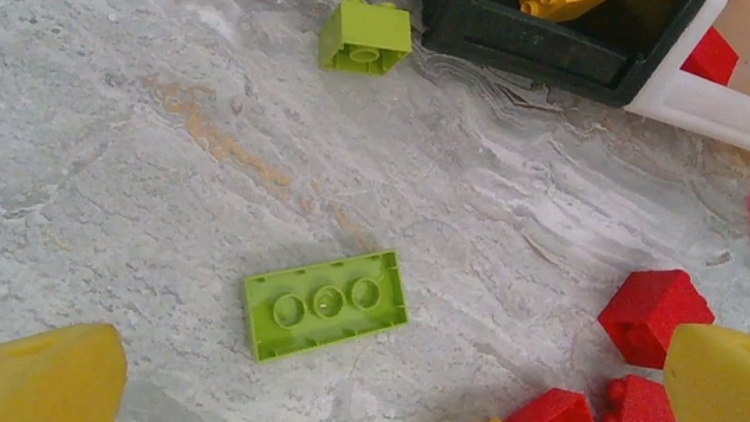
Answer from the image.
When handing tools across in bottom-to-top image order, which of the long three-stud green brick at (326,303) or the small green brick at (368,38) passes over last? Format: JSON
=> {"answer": "the small green brick"}
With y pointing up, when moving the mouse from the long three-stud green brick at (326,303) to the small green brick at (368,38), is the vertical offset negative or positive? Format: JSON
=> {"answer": "positive"}
